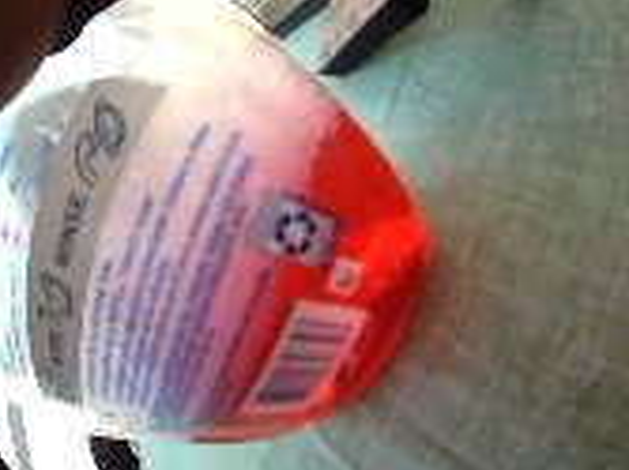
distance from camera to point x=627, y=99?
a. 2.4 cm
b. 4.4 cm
b
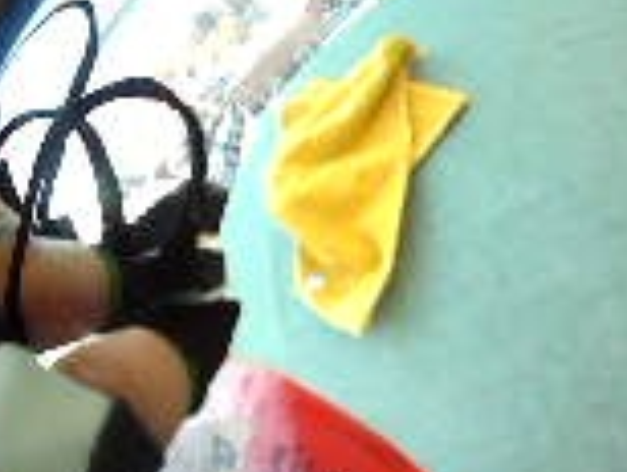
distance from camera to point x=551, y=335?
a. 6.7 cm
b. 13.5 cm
b
